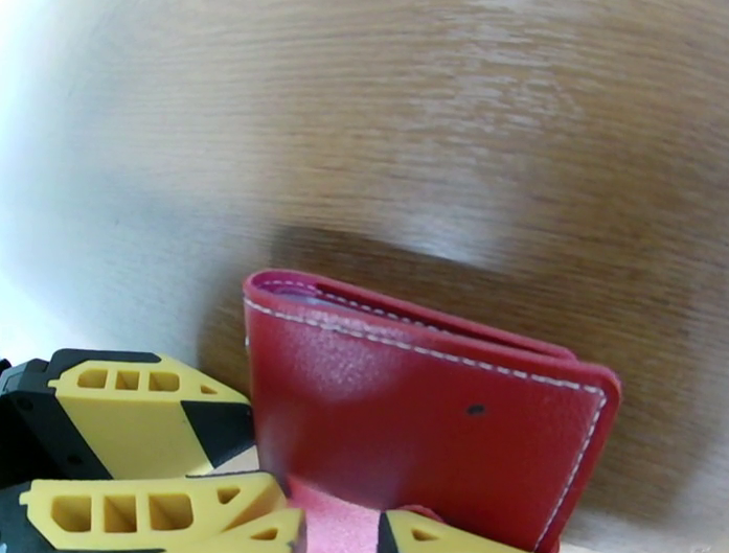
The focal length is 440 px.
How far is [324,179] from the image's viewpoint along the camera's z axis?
0.090 m

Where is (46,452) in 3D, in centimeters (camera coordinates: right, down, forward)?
(-10.2, 5.5, 10.3)

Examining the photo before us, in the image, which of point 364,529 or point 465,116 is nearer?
point 465,116

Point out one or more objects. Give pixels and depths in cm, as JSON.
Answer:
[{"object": "card holder", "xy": [422, 418], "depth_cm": 7.7}]

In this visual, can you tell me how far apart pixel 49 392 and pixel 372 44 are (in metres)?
0.124

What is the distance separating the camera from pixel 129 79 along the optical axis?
11.4 centimetres

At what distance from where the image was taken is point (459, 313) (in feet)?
0.273

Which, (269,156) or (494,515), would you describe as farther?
(269,156)

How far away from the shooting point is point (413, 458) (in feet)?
0.262

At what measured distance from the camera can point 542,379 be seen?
6.5 centimetres

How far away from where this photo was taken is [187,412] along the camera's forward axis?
113 millimetres

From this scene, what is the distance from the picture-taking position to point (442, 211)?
0.079 meters

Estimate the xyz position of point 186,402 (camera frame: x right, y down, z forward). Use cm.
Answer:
(-5.0, 3.5, 11.2)

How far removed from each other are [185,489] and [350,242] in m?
0.064

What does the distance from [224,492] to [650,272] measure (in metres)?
0.095

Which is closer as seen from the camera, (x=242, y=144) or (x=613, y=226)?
(x=613, y=226)

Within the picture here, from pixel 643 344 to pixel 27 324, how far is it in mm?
380

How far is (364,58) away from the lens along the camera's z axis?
0.251ft
